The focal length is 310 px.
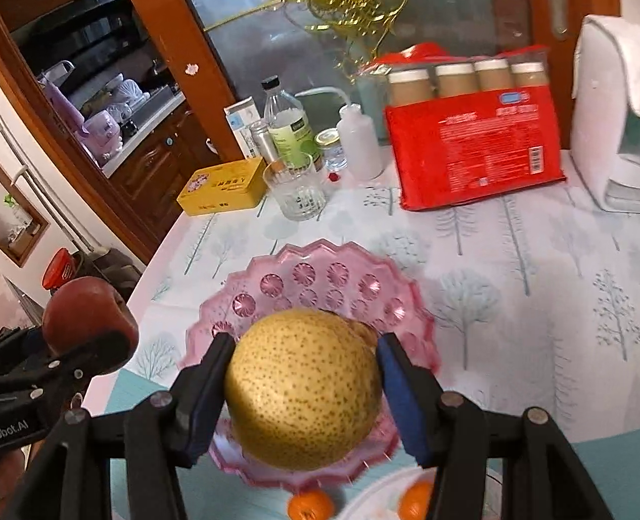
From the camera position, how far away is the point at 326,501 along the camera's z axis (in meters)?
0.228

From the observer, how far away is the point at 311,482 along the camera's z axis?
0.689 feet

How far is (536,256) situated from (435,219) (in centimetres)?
16.0

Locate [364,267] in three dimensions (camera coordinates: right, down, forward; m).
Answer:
(0.050, 0.009, 0.347)

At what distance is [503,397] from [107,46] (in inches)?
96.91

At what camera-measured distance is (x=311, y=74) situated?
20.76 inches

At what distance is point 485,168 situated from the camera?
0.376 meters

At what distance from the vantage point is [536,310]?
0.303 metres

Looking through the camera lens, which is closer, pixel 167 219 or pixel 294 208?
pixel 294 208

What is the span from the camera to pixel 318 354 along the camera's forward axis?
96 millimetres

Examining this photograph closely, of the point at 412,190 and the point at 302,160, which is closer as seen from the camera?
the point at 412,190

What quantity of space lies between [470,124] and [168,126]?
1532 millimetres

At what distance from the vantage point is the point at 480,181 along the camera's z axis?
38.6 centimetres

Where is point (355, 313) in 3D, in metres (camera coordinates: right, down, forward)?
(0.042, 0.062, 0.356)

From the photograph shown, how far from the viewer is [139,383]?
1.293 feet

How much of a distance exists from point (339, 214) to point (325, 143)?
0.460 ft

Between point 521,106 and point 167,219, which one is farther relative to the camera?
point 167,219
